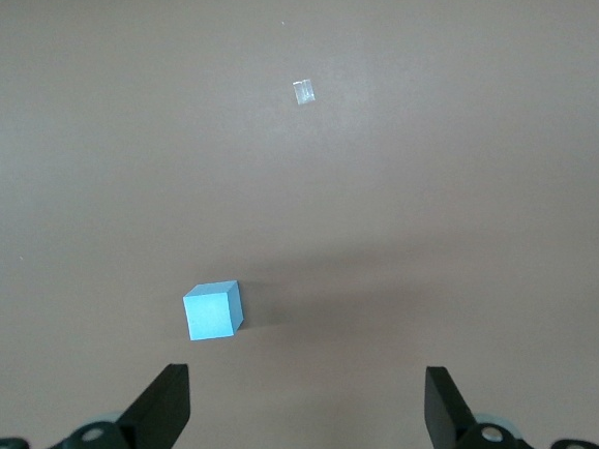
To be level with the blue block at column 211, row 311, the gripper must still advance 36.1 centimetres.
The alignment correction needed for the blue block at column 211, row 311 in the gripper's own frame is 15.3 centimetres to the left and 8.8 centimetres down.
